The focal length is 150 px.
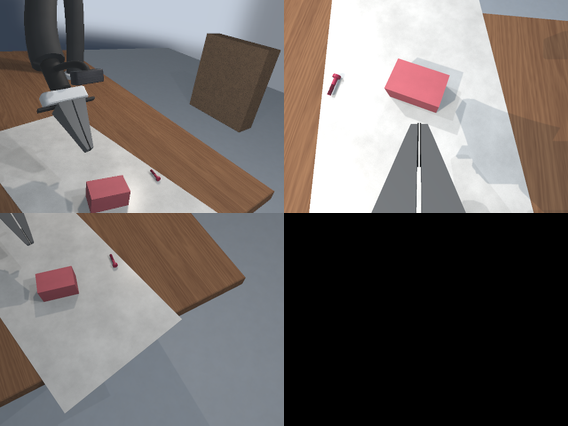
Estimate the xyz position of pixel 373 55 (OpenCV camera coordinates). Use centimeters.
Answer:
(-8.8, -8.6, 24.1)

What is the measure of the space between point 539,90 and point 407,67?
0.209 metres

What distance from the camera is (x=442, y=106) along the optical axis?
8.84 inches

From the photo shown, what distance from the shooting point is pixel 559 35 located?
265 mm

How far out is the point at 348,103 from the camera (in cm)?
22.0

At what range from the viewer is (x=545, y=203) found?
0.201 meters

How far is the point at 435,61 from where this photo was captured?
9.55 inches

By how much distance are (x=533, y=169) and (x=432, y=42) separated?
0.241m

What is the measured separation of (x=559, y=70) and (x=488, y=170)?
0.201 metres

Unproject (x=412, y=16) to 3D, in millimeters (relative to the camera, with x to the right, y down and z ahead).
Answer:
(-27, -164, 263)

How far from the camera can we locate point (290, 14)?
10.09 inches

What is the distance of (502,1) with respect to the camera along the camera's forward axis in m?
1.494

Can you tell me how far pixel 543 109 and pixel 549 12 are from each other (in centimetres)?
188.0

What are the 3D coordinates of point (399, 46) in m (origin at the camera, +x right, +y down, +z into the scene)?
(-0.046, -0.103, 0.247)

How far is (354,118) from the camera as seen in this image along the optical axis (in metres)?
0.215

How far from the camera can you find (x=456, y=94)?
0.230 metres
